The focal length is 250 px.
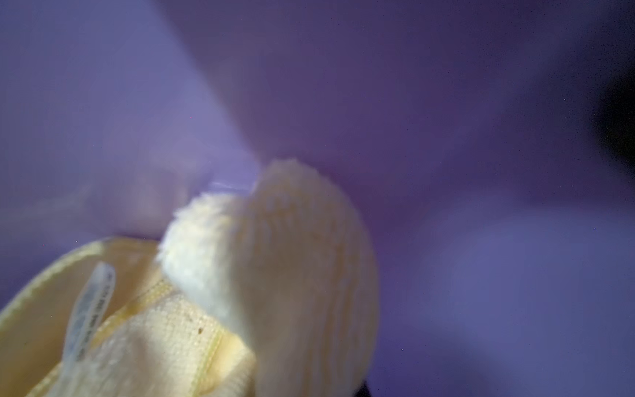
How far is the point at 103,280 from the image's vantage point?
10.0cm

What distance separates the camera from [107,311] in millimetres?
100

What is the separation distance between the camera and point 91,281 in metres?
0.099

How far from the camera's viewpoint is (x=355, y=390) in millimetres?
72

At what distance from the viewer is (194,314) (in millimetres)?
97

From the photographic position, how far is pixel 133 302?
3.96 inches

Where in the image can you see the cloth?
[277, 278]

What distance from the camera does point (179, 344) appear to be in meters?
0.092
